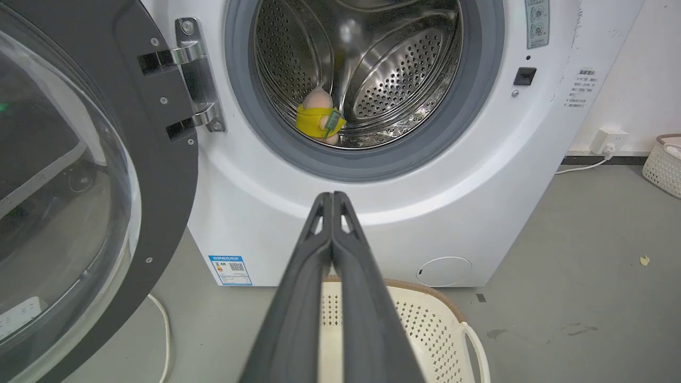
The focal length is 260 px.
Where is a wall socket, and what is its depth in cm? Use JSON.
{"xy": [611, 136], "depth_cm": 90.2}
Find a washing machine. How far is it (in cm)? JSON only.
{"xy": [155, 86], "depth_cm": 26.7}
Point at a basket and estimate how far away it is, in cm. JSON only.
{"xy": [438, 329], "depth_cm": 45.6}
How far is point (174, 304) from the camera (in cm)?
59.2
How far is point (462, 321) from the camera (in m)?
0.40
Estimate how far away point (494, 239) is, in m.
0.48
